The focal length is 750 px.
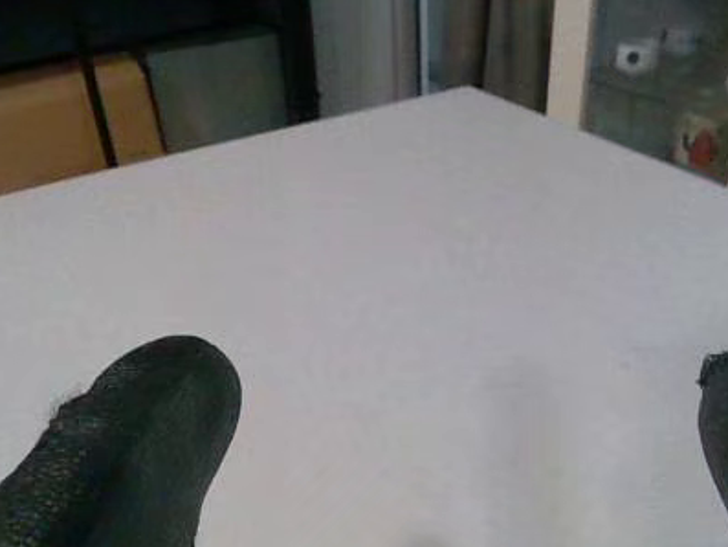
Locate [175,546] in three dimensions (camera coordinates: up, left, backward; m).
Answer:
(-0.029, 0.020, -0.080)

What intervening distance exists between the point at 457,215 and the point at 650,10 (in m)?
0.57

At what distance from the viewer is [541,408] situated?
0.976 ft

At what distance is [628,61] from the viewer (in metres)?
0.91

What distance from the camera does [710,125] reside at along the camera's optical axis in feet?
2.79

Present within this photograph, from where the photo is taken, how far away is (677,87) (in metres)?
0.87

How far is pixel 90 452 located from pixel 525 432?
9.44 inches

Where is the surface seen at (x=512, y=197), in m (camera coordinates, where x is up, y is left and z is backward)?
(0.047, -0.093, -0.467)

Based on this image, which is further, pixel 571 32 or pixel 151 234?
pixel 571 32

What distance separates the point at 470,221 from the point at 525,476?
0.20 meters

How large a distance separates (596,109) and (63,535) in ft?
3.19

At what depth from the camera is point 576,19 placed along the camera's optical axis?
0.92m

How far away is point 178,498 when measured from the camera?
80 mm

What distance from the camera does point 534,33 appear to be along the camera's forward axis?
1.15m

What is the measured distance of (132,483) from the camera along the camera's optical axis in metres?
0.07

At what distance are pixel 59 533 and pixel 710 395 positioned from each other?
0.08 metres

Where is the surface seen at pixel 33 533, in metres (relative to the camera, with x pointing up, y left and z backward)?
(-0.022, 0.027, -0.063)

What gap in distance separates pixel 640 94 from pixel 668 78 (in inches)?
1.57

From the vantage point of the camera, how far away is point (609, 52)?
917mm
